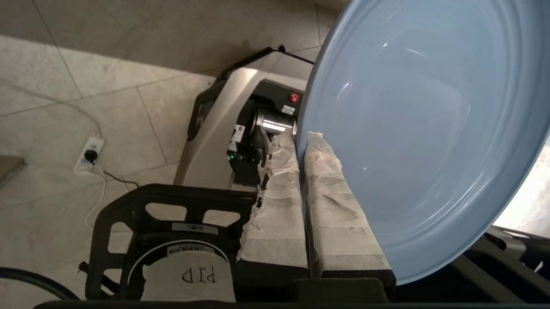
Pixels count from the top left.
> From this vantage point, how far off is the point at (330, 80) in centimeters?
about 13.6 cm
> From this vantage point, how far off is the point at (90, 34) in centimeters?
about 88.9 cm
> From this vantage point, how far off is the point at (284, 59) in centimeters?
about 85.8 cm
